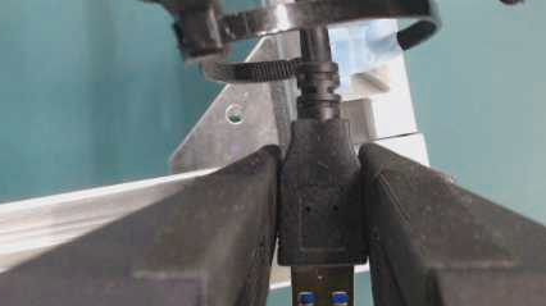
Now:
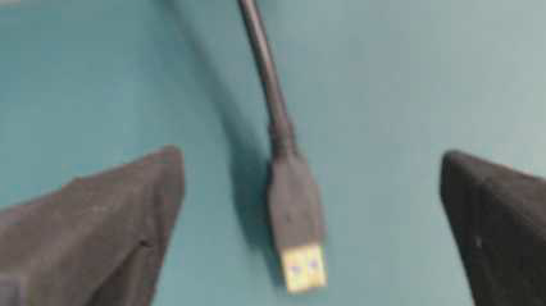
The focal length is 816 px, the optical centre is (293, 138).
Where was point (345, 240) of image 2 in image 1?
out of view
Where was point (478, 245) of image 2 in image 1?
on the gripper
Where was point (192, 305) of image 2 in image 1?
out of view
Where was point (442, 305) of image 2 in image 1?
out of view
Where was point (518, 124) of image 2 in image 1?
out of view
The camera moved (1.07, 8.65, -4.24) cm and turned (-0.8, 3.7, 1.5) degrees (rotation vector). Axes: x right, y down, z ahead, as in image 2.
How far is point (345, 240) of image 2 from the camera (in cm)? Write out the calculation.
Same point in image 1: out of view, so can't triangulate
Estimated depth ≈ 25.7 cm
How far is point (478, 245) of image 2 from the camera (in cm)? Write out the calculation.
Same point in image 1: it moves with the camera, so can't triangulate
Estimated depth ≈ 14.2 cm
